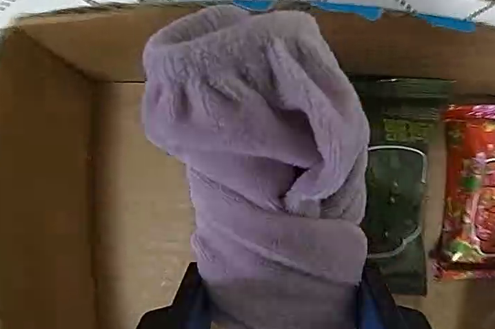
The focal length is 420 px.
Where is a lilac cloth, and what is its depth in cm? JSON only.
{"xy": [248, 99], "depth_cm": 9.2}
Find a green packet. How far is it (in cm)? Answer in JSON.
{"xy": [401, 108], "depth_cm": 21.4}
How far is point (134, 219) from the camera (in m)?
0.229
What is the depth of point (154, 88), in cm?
9.1
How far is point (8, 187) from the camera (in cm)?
13.6
